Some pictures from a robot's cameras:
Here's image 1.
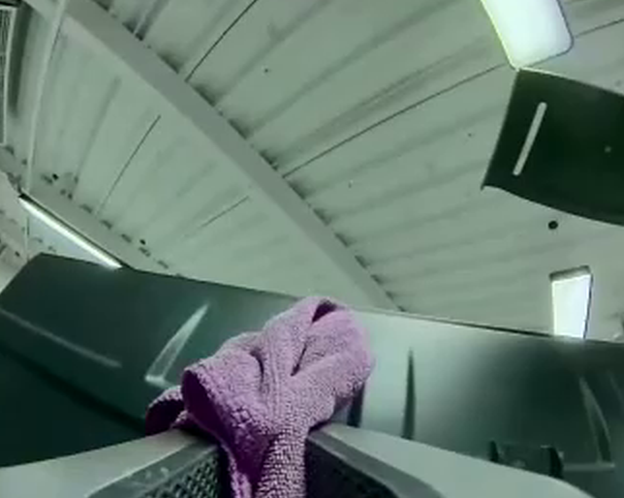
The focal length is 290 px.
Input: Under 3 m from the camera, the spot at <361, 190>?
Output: Yes.
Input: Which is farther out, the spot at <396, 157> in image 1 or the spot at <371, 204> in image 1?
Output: The spot at <371, 204> in image 1.
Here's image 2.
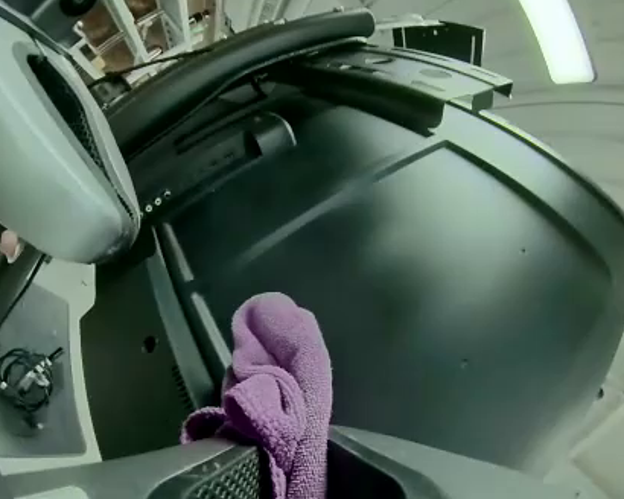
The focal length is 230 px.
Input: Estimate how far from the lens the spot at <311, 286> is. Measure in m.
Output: 0.16 m.
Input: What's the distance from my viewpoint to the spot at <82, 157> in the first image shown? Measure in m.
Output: 1.77 m.
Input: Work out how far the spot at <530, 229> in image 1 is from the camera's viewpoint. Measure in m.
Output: 1.50 m.
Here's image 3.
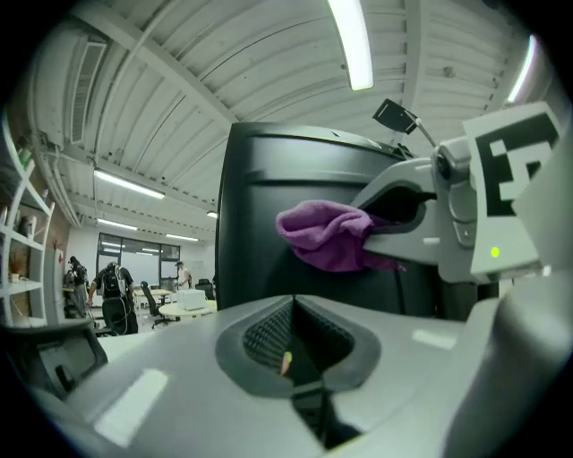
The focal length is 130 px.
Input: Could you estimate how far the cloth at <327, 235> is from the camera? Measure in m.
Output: 0.14 m.
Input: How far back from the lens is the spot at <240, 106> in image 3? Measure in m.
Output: 1.08 m.
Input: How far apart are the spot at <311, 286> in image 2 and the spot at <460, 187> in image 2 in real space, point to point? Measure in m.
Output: 0.17 m.
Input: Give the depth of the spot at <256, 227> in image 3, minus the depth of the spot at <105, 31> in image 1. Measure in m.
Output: -0.74 m.
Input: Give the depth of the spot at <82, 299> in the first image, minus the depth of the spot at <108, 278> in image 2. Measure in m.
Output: 0.05 m.
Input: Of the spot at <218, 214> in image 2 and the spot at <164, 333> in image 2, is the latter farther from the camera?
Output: No.
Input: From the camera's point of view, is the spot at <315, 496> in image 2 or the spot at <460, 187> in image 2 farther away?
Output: The spot at <460, 187> in image 2.
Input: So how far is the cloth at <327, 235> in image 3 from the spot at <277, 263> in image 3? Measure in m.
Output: 0.08 m.
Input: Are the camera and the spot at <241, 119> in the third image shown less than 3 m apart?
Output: Yes.
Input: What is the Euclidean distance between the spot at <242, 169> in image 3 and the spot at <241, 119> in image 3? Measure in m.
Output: 1.58 m.
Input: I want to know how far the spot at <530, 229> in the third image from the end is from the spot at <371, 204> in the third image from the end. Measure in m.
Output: 0.92 m.
